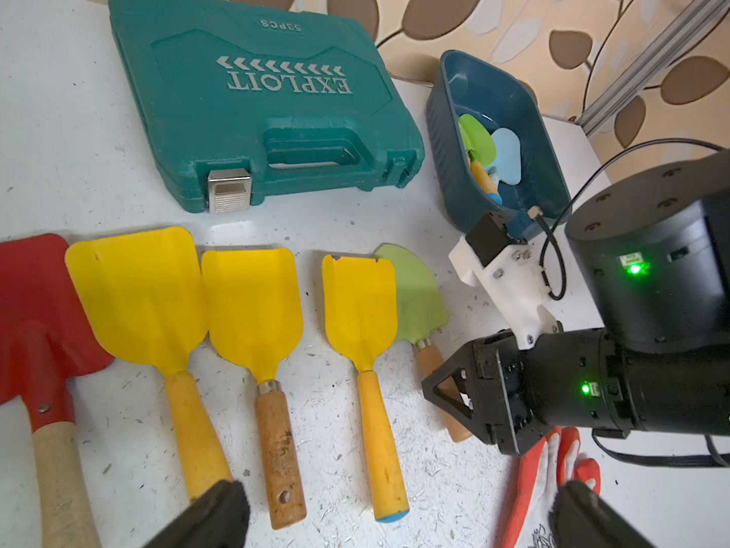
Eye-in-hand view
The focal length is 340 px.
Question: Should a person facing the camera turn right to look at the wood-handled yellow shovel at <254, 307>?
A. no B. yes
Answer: B

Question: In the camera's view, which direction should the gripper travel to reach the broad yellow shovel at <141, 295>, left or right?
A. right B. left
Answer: B

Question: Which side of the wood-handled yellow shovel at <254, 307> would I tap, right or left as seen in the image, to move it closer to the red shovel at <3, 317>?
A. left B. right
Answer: B

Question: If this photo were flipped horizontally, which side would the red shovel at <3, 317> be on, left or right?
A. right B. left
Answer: A

